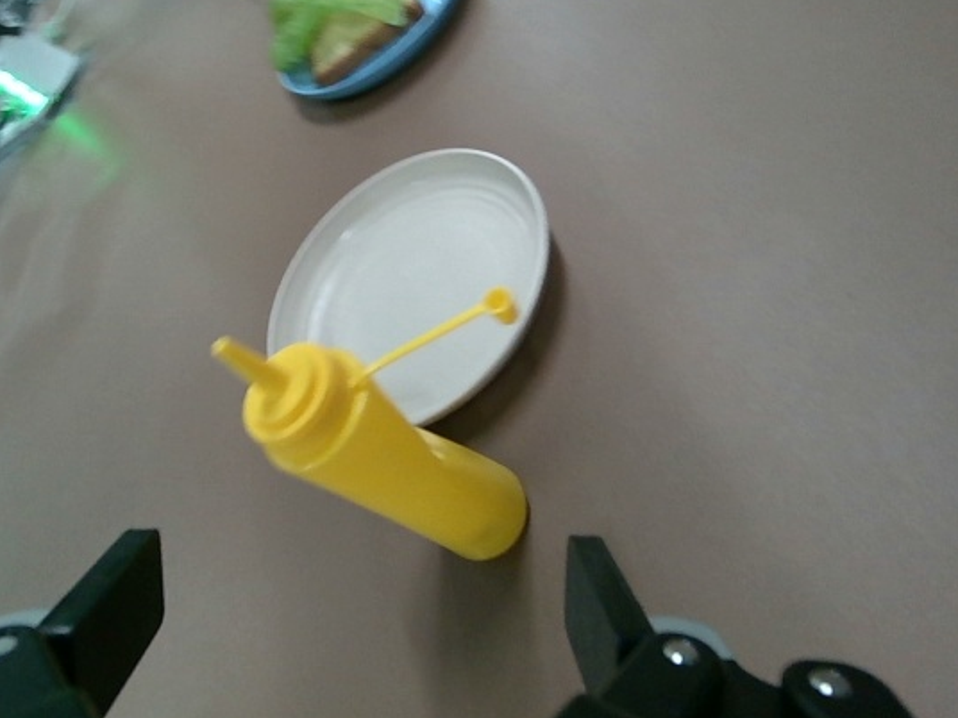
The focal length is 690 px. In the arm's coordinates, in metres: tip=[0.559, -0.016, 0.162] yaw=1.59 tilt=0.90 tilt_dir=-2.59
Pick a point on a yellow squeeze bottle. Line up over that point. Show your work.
Yellow squeeze bottle: pixel (326, 424)
Going straight down, the gripper lands at: (608, 642)
Offset right in the picture ≈ -0.034 m
Offset up in the picture ≈ 0.050 m
Picture right, in the arm's axes = (cos(yaw), sin(yaw)) = (cos(1.59), sin(1.59)) = (-0.019, 1.000)
Picture up, in the arm's axes = (-sin(yaw), cos(yaw)) = (-1.000, -0.019)
Move = offset right × picture right + offset up × picture up = -0.034 × (-0.019, 1.000) + 0.050 × (-1.000, -0.019) = (-0.049, -0.035) m
Target = tip + move = (0.559, -0.016) + (-0.049, -0.035) = (0.510, -0.051) m
Distance to move = √((-0.049)² + (-0.035)²) = 0.060 m
Lined up already (within 0.02 m)? 0.060 ≥ 0.02, so no
